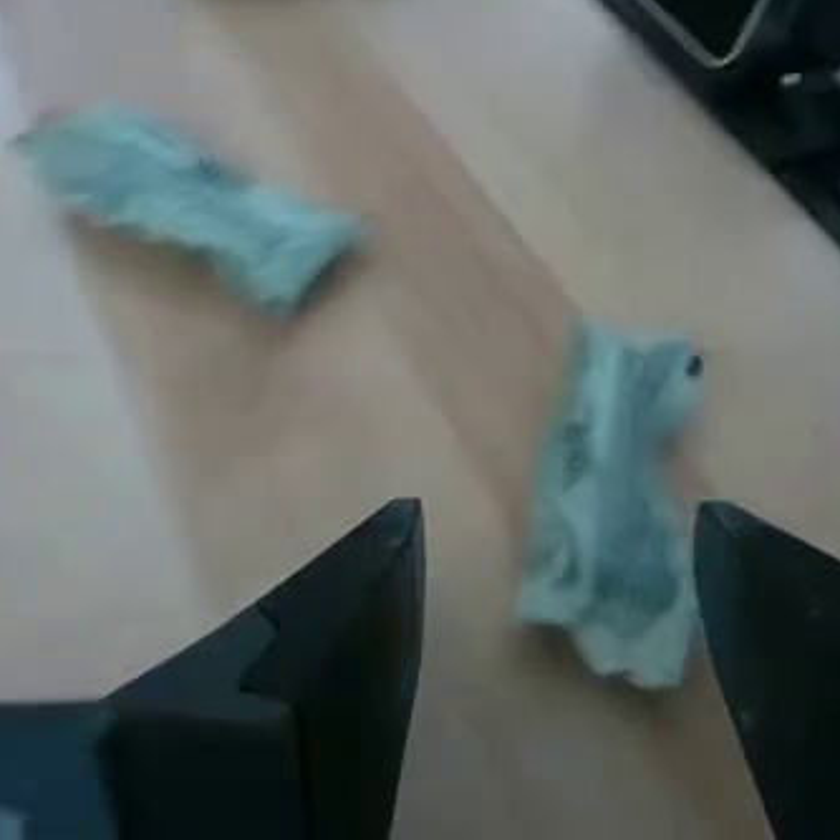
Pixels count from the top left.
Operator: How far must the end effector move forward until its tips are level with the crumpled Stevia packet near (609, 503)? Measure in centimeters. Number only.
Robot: 1.4
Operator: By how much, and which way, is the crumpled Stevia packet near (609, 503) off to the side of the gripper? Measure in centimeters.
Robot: right 0.8
